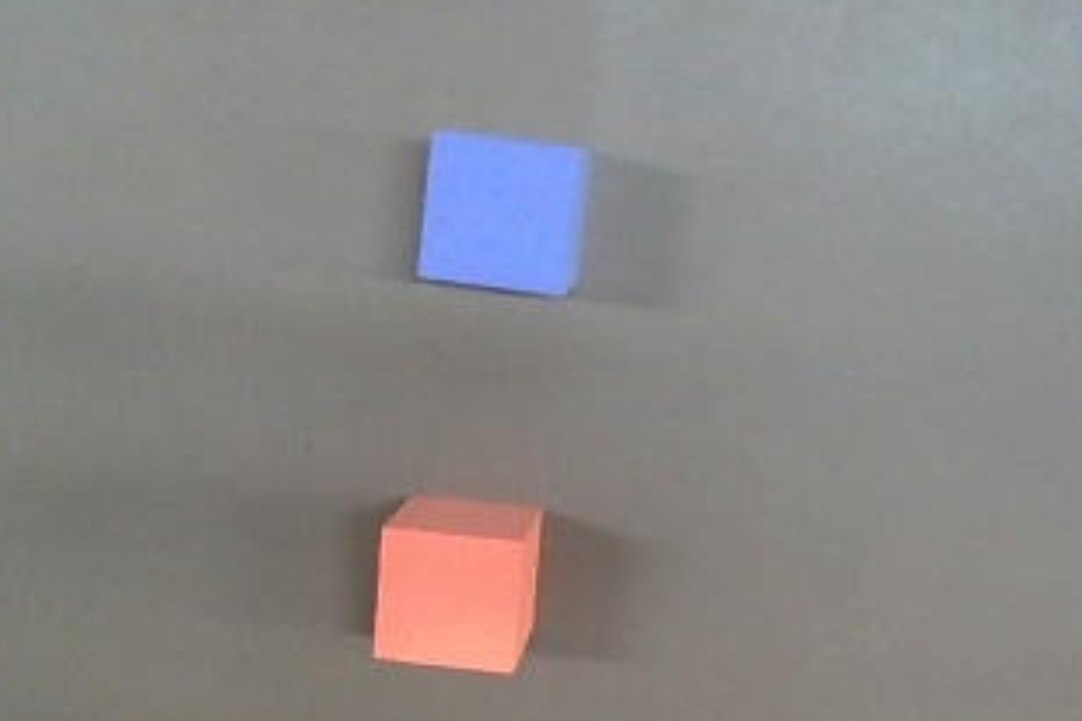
Input: Depth estimate for the blue block, please.
Output: ~548mm.
Input: Teleop here, how wide is the blue block so I can set the jaws?
Output: ~64mm.
